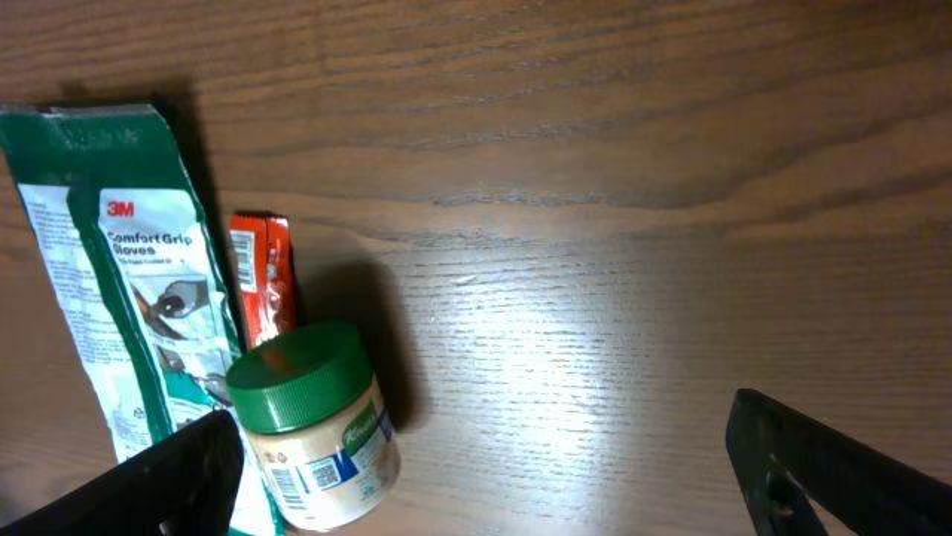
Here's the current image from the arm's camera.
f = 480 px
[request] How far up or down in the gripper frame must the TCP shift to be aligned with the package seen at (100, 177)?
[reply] Up by 0.8 centimeters
